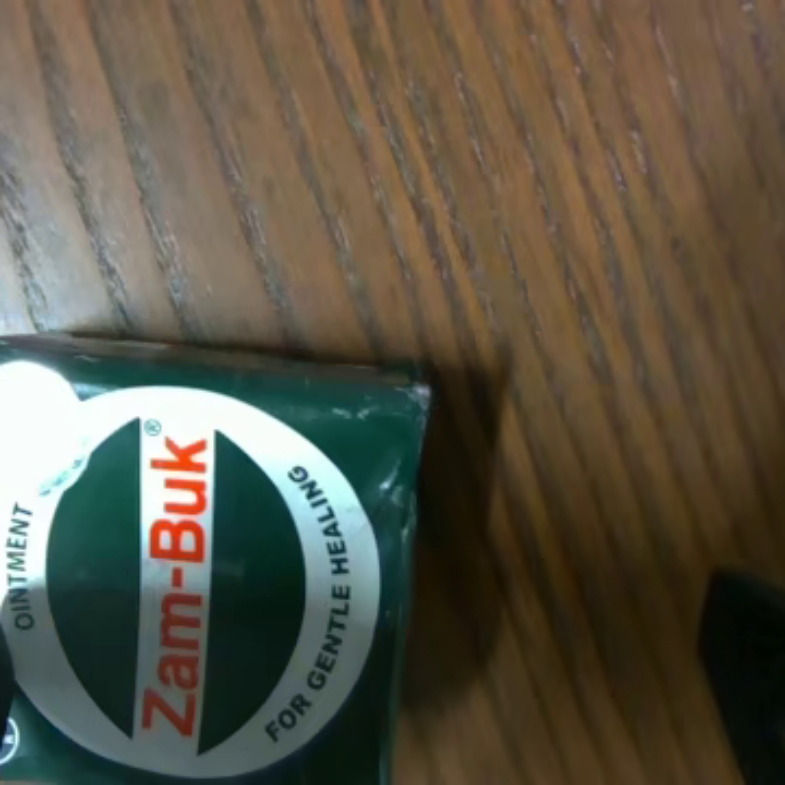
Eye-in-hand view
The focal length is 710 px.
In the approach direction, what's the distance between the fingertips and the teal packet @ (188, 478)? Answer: About 0.6 centimeters.
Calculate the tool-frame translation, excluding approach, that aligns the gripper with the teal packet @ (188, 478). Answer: Left 1.8 centimeters and up 2.3 centimeters.
